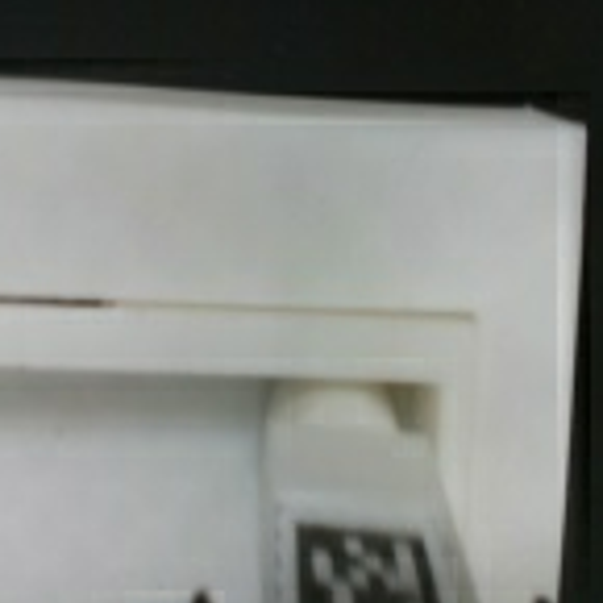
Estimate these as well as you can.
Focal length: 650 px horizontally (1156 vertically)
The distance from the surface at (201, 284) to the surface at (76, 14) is 4.7 centimeters.
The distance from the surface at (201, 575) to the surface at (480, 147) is 8.4 centimeters.
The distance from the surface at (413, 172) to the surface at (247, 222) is 3.1 centimeters.
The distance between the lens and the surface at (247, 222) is 11.9 centimeters.
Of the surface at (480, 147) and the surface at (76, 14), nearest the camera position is the surface at (480, 147).
